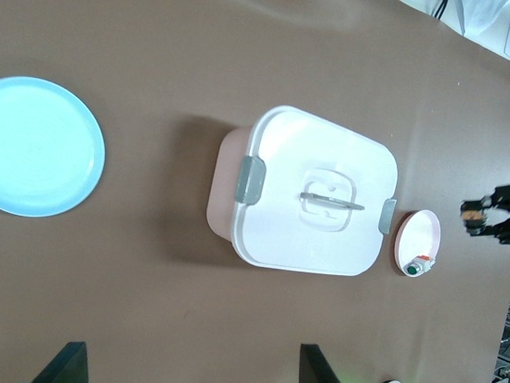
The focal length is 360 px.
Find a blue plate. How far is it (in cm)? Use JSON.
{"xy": [28, 144], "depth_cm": 49.5}
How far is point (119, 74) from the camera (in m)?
0.539
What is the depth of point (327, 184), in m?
0.577
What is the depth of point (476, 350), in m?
1.273
